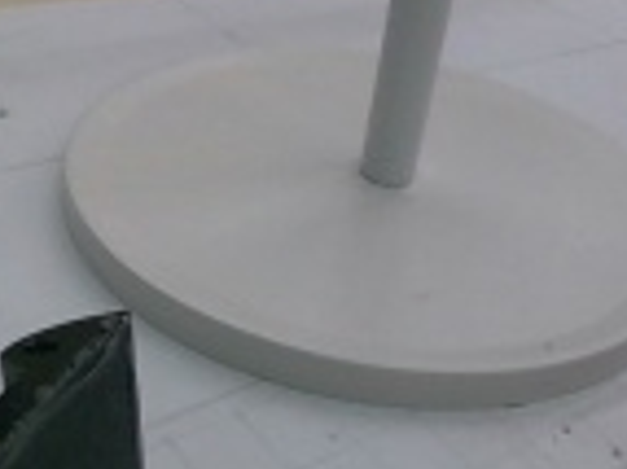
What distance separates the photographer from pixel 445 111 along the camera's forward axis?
15.05 inches

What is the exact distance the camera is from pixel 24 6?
1.461 feet

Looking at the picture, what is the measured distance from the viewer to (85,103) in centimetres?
37.3

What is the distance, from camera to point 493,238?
12.03 inches

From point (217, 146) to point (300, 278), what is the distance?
78mm

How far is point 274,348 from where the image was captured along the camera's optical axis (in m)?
0.249

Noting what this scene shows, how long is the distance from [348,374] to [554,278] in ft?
0.273

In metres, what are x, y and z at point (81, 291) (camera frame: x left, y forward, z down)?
(0.066, 0.276, 0.017)

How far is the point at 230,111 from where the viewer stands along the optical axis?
35.7cm

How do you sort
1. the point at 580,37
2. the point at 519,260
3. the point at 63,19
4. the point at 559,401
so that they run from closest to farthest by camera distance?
the point at 559,401
the point at 519,260
the point at 63,19
the point at 580,37

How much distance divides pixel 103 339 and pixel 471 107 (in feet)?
1.021

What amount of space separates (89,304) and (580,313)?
142 mm

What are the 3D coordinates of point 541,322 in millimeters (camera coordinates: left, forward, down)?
(-66, 270, 25)

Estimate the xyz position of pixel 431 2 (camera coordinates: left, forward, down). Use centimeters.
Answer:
(-3.6, 29.0, -6.9)

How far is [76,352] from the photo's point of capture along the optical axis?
9.0 centimetres

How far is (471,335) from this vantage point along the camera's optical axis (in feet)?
0.859

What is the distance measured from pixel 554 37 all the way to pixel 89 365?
0.455 meters

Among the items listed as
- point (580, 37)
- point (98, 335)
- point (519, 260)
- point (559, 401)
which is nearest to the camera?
point (98, 335)

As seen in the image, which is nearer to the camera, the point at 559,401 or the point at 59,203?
the point at 559,401

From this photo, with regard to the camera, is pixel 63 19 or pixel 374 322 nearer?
pixel 374 322

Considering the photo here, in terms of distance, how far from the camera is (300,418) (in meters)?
0.242

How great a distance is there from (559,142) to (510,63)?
0.103 m

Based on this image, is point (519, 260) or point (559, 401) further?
point (519, 260)
